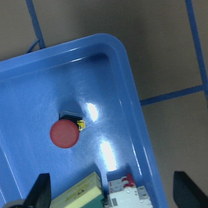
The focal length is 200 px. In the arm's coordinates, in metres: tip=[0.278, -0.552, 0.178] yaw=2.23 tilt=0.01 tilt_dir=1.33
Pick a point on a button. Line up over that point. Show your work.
Button: pixel (66, 131)
Going straight down, the gripper lands at: (102, 127)
Gap right in the picture ≈ -0.047 m
Gap up in the picture ≈ 0.013 m
Picture right, in the arm's axes = (cos(yaw), sin(yaw)) = (cos(2.23), sin(2.23)) = (-0.612, 0.790)
Picture up, in the arm's axes = (-sin(yaw), cos(yaw)) = (-0.790, -0.612)
Move = gap right × picture right + gap up × picture up = -0.047 × (-0.612, 0.790) + 0.013 × (-0.790, -0.612) = (0.018, -0.045) m
New position = tip + move = (0.278, -0.552) + (0.018, -0.045) = (0.296, -0.597) m
Length of the move = √(0.018² + (-0.045)²) = 0.048 m
Lined up before the move (within 0.02 m)? 0.048 ≥ 0.02, so no
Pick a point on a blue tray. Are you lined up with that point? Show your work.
Blue tray: pixel (20, 99)
Going straight down, the gripper lands at: (102, 127)
Gap right in the picture ≈ -0.130 m
Gap up in the picture ≈ 0.048 m
Picture right, in the arm's axes = (cos(yaw), sin(yaw)) = (cos(2.23), sin(2.23)) = (-0.612, 0.790)
Picture up, in the arm's axes = (-sin(yaw), cos(yaw)) = (-0.790, -0.612)
Move = gap right × picture right + gap up × picture up = -0.130 × (-0.612, 0.790) + 0.048 × (-0.790, -0.612) = (0.042, -0.132) m
New position = tip + move = (0.278, -0.552) + (0.042, -0.132) = (0.320, -0.684) m
Length of the move = √(0.042² + (-0.132)²) = 0.139 m
Lined up (within 0.02 m)? 0.139 ≥ 0.02, so no
